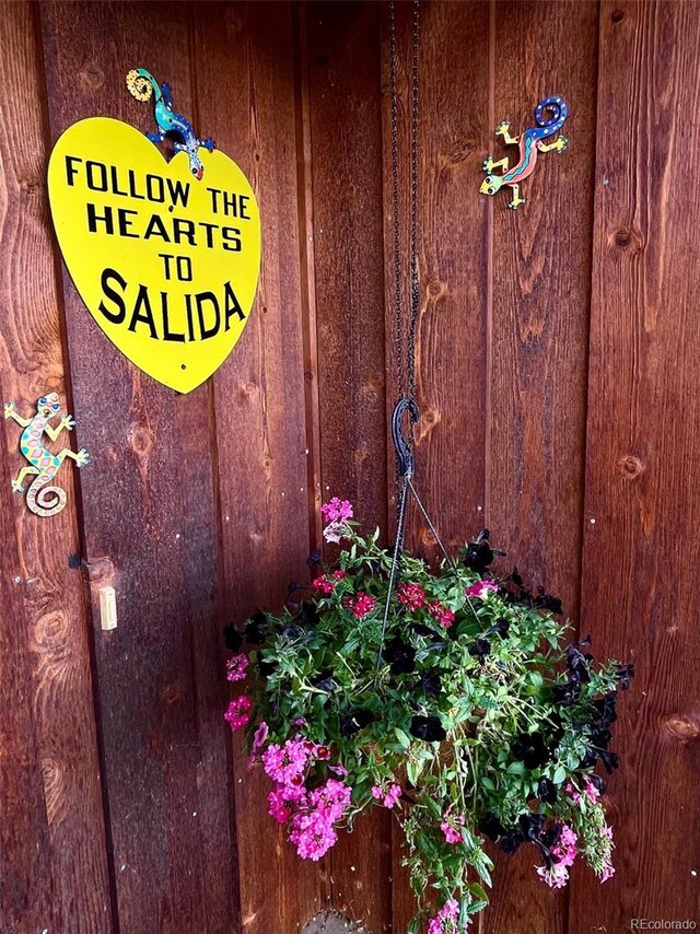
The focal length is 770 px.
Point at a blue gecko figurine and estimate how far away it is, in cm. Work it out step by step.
Location: (527, 148)
Edges: (490, 194), (564, 101)
Size in pixels = √((564 - 490)² + (194 - 101)²) = 119 px
Real size ≈ 18.6 cm
Depth = focal length × real size / size in pixels = 770 × 18.6 / 119 = 120.4 cm
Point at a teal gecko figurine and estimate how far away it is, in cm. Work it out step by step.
Location: (168, 118)
Edges: (131, 69), (203, 173)
Size in pixels = √((203 - 131)² + (173 - 69)²) = 126 px
Real size ≈ 19.5 cm
Depth = focal length × real size / size in pixels = 770 × 19.5 / 126 = 119.2 cm
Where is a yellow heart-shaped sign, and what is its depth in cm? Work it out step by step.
Location: (155, 246)
Edges: (88, 119), (219, 364)
Size in pixels = √((219 - 88)² + (364 - 119)²) = 278 px
Real size ≈ 42.9 cm
Depth = focal length × real size / size in pixels = 770 × 42.9 / 278 = 118.8 cm
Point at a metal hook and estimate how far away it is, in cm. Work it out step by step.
Location: (399, 435)
Edges: (404, 476), (405, 396)
Size in pixels = √((405 - 404)² + (476 - 396)²) = 80 px
Real size ≈ 11.8 cm
Depth = focal length × real size / size in pixels = 770 × 11.8 / 80 = 113.6 cm
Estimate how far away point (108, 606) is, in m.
1.153
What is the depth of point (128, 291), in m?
1.164
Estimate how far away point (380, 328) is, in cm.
140.9
